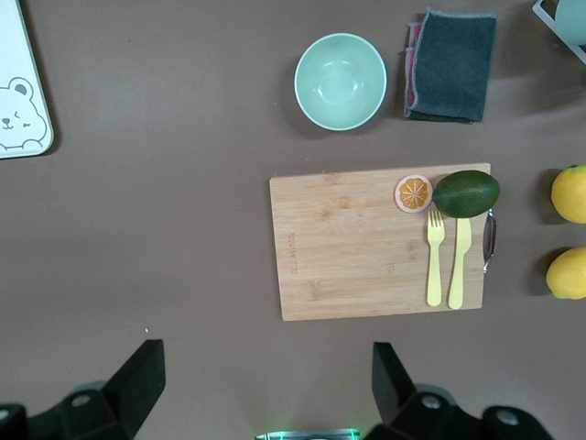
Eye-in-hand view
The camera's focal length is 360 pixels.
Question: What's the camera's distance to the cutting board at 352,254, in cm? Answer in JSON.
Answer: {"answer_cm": 56.0}

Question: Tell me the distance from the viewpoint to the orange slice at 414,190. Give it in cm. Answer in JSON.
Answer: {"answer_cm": 52.9}

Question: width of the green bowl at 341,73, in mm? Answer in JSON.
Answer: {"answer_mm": 120}

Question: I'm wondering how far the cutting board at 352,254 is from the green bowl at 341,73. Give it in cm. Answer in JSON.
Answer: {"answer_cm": 26.8}

